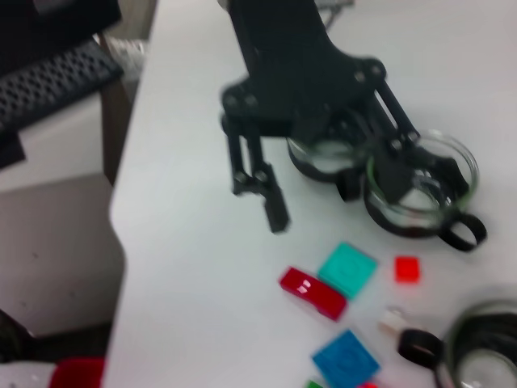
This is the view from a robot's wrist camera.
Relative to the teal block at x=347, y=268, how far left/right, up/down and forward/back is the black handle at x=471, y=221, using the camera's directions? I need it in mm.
right 81 mm, then up 34 mm, then back 14 mm
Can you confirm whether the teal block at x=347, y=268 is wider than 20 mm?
yes
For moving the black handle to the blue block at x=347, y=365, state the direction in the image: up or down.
down
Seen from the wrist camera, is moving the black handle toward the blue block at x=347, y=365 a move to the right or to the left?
left
